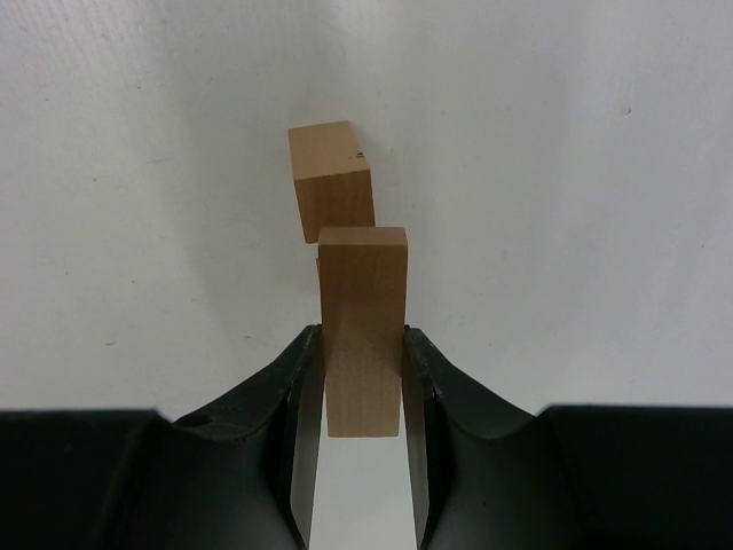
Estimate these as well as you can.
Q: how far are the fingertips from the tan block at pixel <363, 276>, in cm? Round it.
The tan block at pixel <363, 276> is 3 centimeters away.

